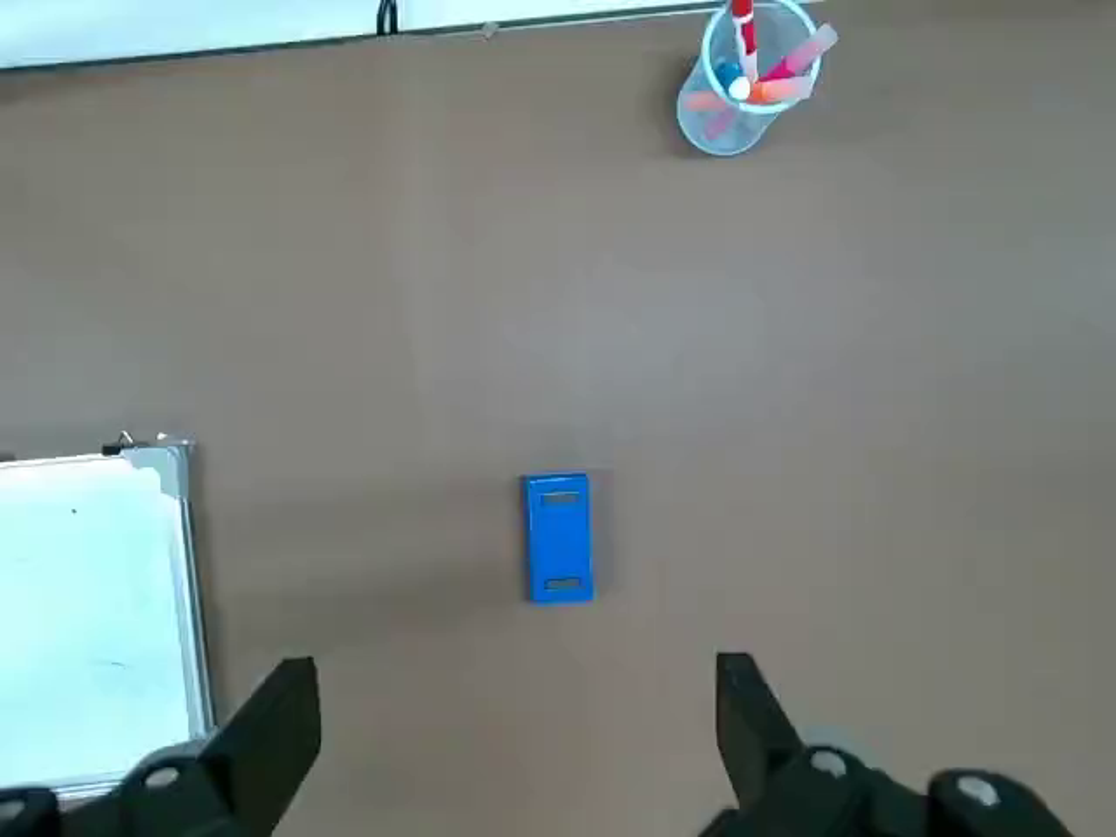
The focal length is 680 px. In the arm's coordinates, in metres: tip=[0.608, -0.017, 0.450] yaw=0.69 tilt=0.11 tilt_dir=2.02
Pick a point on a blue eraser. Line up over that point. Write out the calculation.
Blue eraser: at (555, 497)
Where the gripper would land: (539, 484)
Offset right in the image ~ 0.012 m
Offset up in the image ~ -0.012 m
Image right, in the arm's axes = (cos(yaw), sin(yaw)) = (cos(0.69), sin(0.69)) = (0.771, 0.637)
Image up, in the arm's axes = (-sin(yaw), cos(yaw)) = (-0.637, 0.771)
Move = offset right * image right + offset up * image up = 0.012 * (0.771, 0.637) + (-0.012) * (-0.637, 0.771) = (0.017, -0.002) m
Goal = tip + move = (0.608, -0.017) + (0.017, -0.002) = (0.625, -0.019) m
Length of the move = sqrt(0.017**2 + (-0.002)**2) = 0.017 m
Lined up before moving (within 0.02 m)? 0.017 < 0.02, so yes
